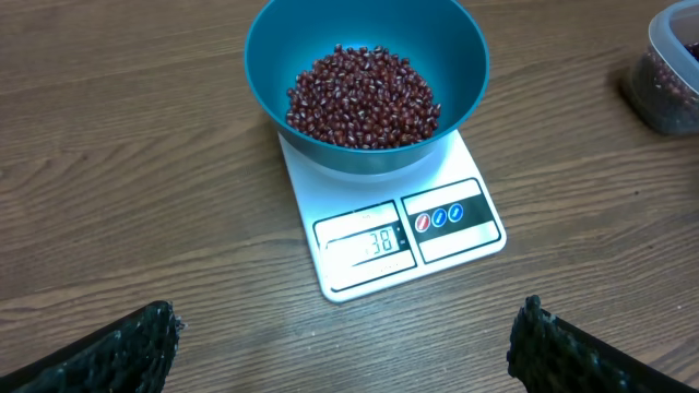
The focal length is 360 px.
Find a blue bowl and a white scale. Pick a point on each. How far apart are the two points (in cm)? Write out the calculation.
Blue bowl: pixel (428, 31), depth: about 29.2 cm
White scale: pixel (399, 224), depth: about 27.9 cm
Difference across the image: about 16.1 cm
Depth difference = 29.2 - 27.9 = 1.3 cm
Straight-line distance = sqrt(difference across the image^2 + depth difference^2) = sqrt(16.1^2 + 1.3^2) = 16.2 cm
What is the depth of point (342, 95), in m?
0.288
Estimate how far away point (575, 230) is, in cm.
30.2
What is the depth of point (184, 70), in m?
0.364
